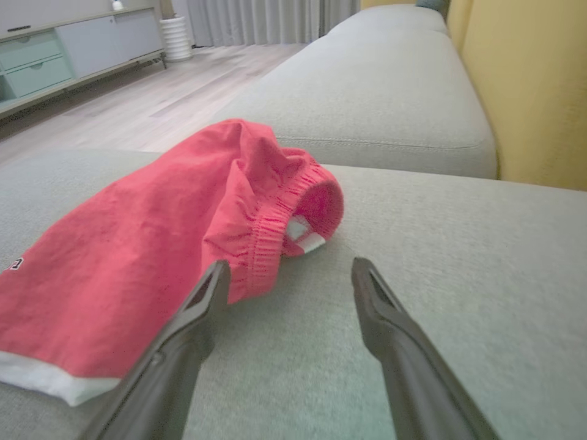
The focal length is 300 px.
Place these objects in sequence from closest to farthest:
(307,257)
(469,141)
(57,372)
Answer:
1. (57,372)
2. (307,257)
3. (469,141)

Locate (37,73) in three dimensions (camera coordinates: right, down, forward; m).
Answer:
(-1.615, -0.932, 1.871)

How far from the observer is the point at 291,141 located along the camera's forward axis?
0.556m

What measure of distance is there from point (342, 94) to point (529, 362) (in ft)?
1.849

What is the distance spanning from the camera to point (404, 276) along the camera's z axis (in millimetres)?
209

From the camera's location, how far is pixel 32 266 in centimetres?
18.7

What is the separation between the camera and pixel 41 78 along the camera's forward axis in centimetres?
189.2

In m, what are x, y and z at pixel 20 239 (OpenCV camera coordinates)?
(-0.274, 0.019, 0.287)

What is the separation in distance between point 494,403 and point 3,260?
39.4cm

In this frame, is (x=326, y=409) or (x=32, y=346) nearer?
(x=326, y=409)

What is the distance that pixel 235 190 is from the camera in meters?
0.173

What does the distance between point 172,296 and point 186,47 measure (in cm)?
360.2

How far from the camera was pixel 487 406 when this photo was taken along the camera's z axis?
0.465 feet

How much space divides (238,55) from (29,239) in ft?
10.920

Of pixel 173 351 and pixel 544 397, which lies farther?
pixel 544 397

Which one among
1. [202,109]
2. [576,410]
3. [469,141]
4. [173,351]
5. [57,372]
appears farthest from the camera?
[202,109]

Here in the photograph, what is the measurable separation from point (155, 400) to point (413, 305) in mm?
170

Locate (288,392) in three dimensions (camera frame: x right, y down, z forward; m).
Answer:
(-0.003, 0.093, 0.154)

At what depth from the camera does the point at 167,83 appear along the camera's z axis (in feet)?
7.999

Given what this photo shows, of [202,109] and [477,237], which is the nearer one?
[477,237]

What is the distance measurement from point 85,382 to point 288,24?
3.919 meters

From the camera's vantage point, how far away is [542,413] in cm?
13.7

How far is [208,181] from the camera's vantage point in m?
0.190
